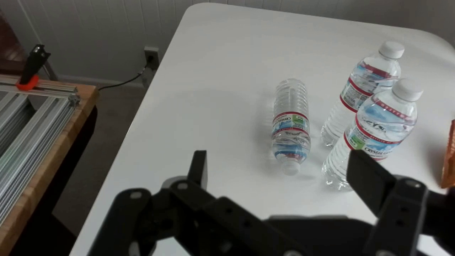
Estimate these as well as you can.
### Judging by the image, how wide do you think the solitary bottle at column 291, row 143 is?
2.3 in

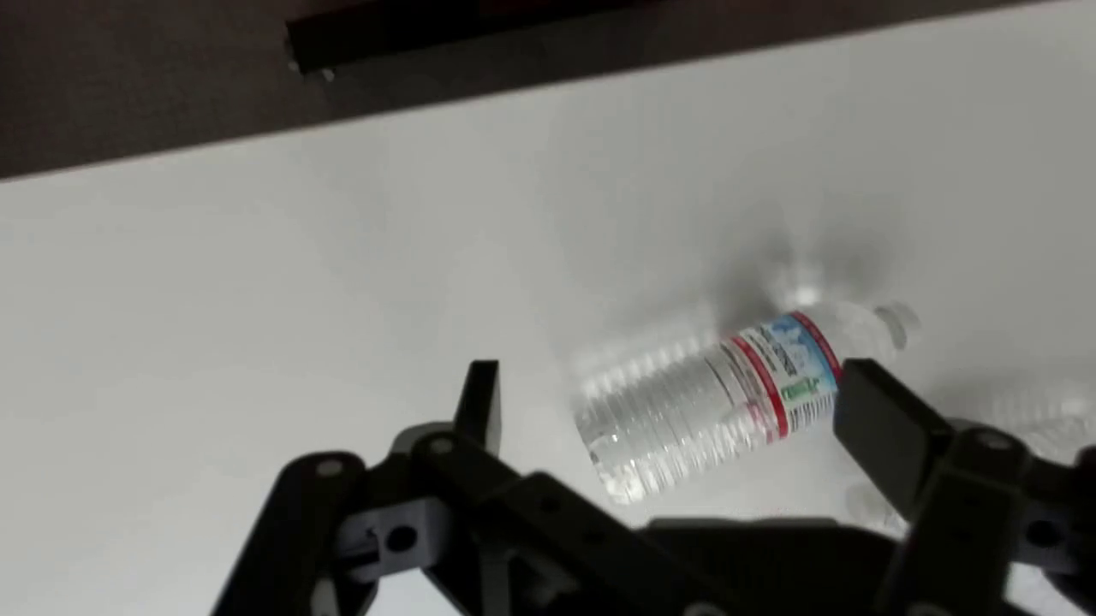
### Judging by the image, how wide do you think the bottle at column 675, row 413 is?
2.4 in

